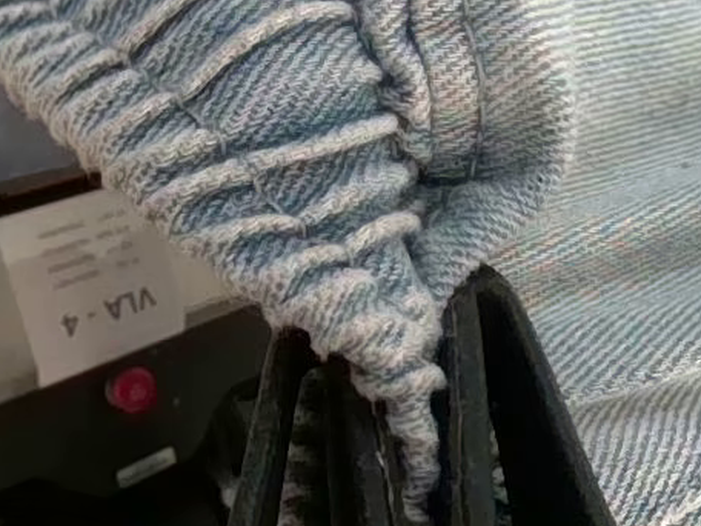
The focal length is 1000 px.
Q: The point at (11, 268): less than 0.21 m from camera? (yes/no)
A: no
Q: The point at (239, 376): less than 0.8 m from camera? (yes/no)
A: yes
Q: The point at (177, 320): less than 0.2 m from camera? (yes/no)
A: no
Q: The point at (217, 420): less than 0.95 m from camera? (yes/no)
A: yes
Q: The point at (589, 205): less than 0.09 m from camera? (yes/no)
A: no
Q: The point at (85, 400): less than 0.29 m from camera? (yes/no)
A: no
